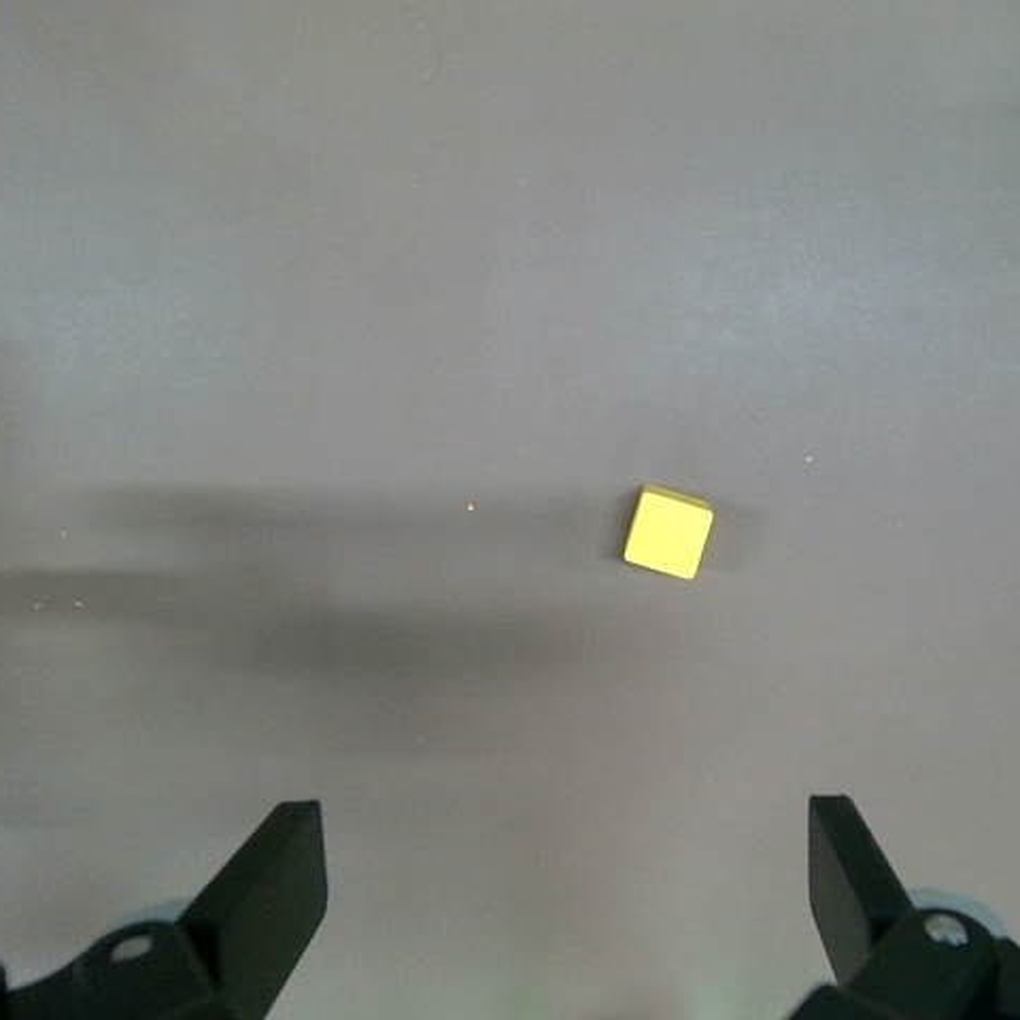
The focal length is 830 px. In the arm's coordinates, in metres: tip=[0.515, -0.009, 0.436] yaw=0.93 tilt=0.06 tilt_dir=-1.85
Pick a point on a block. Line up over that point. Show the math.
Block: pixel (670, 525)
Going straight down, the gripper lands at: (634, 519)
Gap right in the image ≈ 0.024 m
Gap up in the image ≈ -0.004 m
Image right, in the arm's axes = (cos(yaw), sin(yaw)) = (cos(0.93), sin(0.93)) = (0.598, 0.802)
Image up, in the arm's axes = (-sin(yaw), cos(yaw)) = (-0.802, 0.598)
Move = gap right × image right + gap up × image up = 0.024 × (0.598, 0.802) + (-0.004) × (-0.802, 0.598) = (0.018, 0.017) m
Target = tip + move = (0.515, -0.009) + (0.018, 0.017) = (0.533, 0.008) m
Length of the move = √(0.018² + 0.017²) = 0.025 m
Already lined up (within 0.02 m)? 0.025 ≥ 0.02, so no
